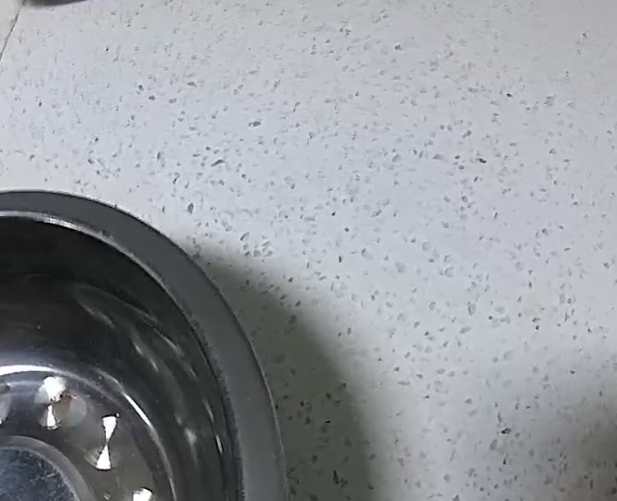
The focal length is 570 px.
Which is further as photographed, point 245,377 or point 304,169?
point 304,169

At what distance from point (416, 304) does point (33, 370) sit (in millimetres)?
118

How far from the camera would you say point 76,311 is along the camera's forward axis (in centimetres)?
15.1

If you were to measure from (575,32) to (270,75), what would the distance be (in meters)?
0.16

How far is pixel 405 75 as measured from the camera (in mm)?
237

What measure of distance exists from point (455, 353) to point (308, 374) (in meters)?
0.04

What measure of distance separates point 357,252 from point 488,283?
4.3 cm

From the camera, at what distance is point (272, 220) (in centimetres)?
19.2

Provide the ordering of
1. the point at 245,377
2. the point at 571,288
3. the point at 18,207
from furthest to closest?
the point at 571,288 → the point at 18,207 → the point at 245,377

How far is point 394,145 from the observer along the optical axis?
0.21m

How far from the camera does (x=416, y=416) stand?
0.489 feet

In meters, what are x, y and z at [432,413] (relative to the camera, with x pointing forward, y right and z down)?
(0.149, 0.035, 0.043)

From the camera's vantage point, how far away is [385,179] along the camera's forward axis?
20.1 cm

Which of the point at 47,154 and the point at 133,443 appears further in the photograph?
the point at 47,154

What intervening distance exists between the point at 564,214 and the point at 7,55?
298mm

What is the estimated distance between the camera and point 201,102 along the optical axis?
0.23 meters

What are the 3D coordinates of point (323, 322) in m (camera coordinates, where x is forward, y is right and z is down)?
(0.168, 0.004, 0.021)

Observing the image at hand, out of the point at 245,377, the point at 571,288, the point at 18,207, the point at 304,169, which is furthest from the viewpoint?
the point at 304,169

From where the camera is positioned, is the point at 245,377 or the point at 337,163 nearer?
the point at 245,377

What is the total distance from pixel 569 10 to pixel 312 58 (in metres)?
0.16

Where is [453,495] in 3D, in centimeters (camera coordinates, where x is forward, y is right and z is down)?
(13.5, 4.0, 6.1)

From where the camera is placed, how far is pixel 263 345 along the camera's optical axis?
0.17m

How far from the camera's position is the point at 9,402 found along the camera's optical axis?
15.2cm
